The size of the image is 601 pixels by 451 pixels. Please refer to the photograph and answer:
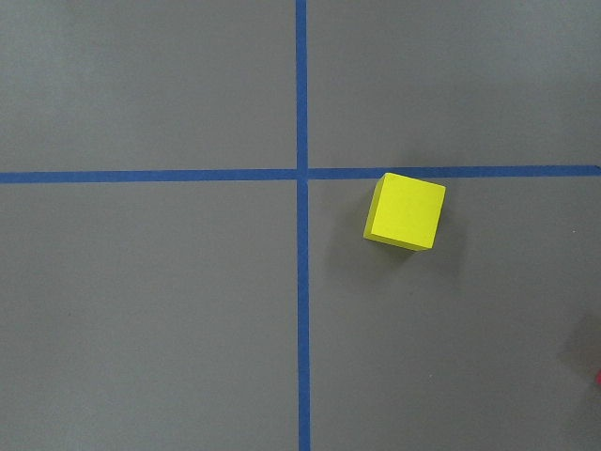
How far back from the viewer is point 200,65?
0.401 metres

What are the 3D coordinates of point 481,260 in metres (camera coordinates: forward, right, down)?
(0.387, 0.161, 0.030)

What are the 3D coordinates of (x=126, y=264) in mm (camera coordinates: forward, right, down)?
(389, -155, 33)

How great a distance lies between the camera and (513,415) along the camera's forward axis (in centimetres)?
37.8

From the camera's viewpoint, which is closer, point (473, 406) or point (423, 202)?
point (423, 202)

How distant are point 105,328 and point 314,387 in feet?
0.627

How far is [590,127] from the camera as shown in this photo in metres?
0.394

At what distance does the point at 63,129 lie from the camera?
1.305 ft

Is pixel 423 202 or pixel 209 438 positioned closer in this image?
pixel 423 202

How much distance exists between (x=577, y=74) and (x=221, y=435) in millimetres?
455

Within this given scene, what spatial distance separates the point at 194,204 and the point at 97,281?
0.362ft

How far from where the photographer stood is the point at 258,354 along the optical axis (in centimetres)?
38.3

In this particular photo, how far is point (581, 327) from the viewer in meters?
0.382

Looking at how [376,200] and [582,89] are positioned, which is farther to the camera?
[582,89]

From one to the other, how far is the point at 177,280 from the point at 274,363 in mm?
113

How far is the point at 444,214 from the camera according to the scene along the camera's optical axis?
391mm

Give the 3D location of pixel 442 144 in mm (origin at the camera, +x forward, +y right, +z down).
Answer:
(395, 129, -75)

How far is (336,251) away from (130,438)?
0.798 ft

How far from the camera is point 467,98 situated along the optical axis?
0.397 metres

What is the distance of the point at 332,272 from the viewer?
388 millimetres

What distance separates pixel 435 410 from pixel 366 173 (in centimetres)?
21.6
